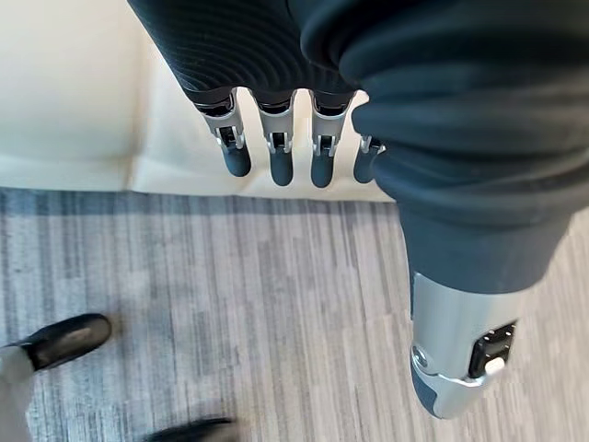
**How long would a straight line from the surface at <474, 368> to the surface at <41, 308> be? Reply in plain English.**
Roughly 25.3 inches.

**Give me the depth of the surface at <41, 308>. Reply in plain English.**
It's 19.1 inches away.

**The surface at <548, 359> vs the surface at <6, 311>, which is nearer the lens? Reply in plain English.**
That's the surface at <6, 311>.

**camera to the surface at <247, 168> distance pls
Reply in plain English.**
Approximately 7.2 inches.

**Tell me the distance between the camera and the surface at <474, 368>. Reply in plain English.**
It's roughly 2.7 inches from the lens.

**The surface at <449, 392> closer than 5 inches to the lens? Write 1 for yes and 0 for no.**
1

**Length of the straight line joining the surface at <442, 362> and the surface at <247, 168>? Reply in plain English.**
About 6.0 inches.

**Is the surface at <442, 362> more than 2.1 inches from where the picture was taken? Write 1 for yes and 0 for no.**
1

